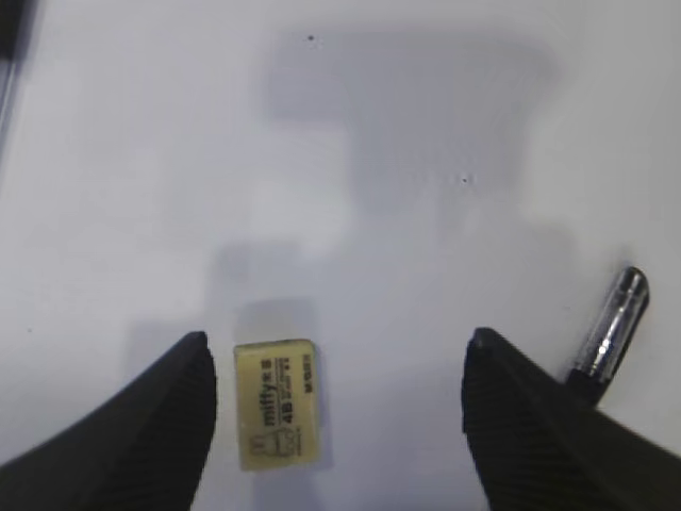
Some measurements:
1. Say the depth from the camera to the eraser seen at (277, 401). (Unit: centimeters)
approximately 14.3 centimeters
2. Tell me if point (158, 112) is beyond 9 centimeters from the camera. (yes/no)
yes
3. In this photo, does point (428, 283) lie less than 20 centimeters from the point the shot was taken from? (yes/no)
yes
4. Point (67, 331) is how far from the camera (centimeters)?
approximately 14.5 centimeters
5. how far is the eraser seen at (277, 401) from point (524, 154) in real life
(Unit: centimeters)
approximately 11.2 centimeters
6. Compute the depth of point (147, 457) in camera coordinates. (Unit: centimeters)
approximately 8.1 centimeters
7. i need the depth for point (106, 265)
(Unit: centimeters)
approximately 14.7 centimeters
